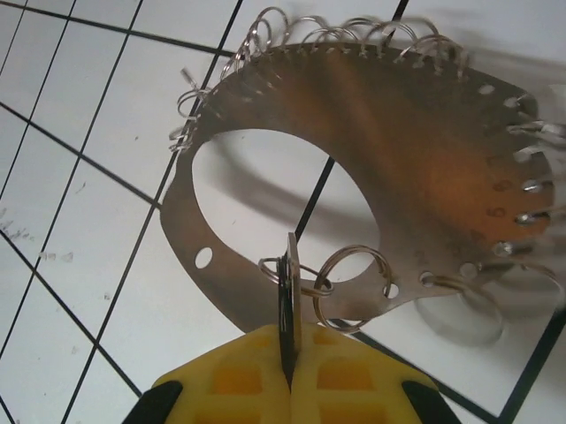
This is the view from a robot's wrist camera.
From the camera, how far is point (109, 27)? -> The camera is 27.5 centimetres from point (109, 27).
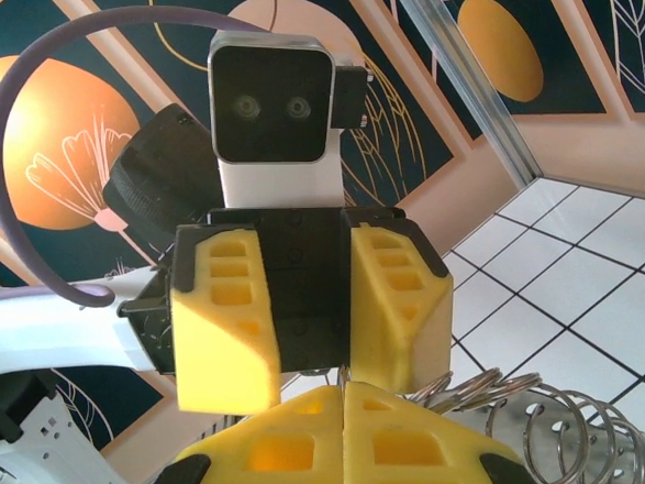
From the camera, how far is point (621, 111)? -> The camera is 51.1 centimetres from point (621, 111).
